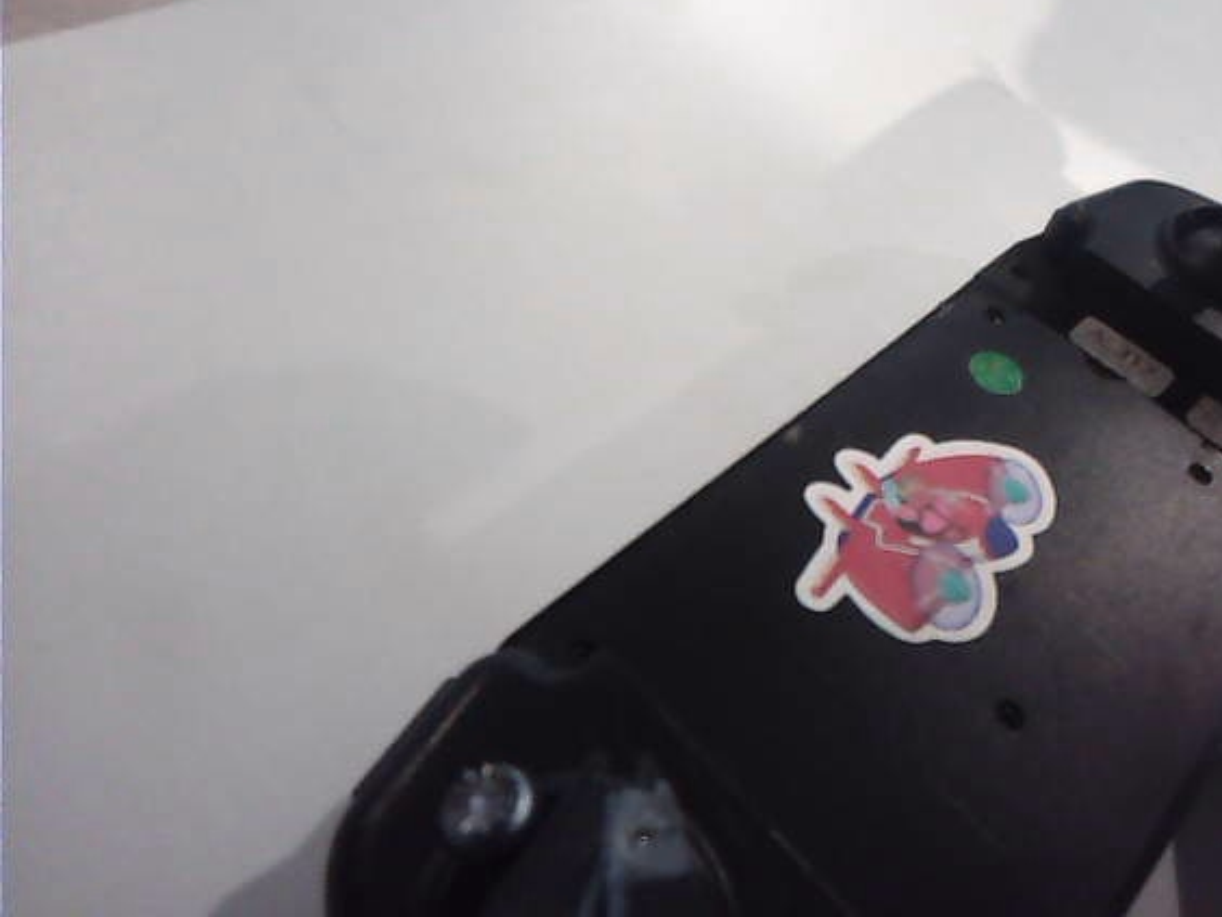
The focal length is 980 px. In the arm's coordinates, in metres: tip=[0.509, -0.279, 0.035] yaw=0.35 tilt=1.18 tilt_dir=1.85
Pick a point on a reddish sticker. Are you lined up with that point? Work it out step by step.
Reddish sticker: pixel (926, 521)
Where the gripper would land if lowered vertically: (569, 915)
Gap right in the picture: about 0.049 m
Gap up in the picture: about 0.055 m
Picture right, in the arm's axes = (cos(yaw), sin(yaw)) = (cos(0.35), sin(0.35)) = (0.939, 0.343)
Picture up, in the arm's axes = (-sin(yaw), cos(yaw)) = (-0.343, 0.939)
Move = gap right * picture right + gap up * picture up = 0.049 * (0.939, 0.343) + 0.055 * (-0.343, 0.939) = (0.027, 0.068) m
Goal = tip + move = (0.509, -0.279) + (0.027, 0.068) = (0.536, -0.211) m
Length of the move = sqrt(0.027^2 + 0.068^2) = 0.073 m
Lined up (within 0.02 m)? 0.073 >= 0.02, so no
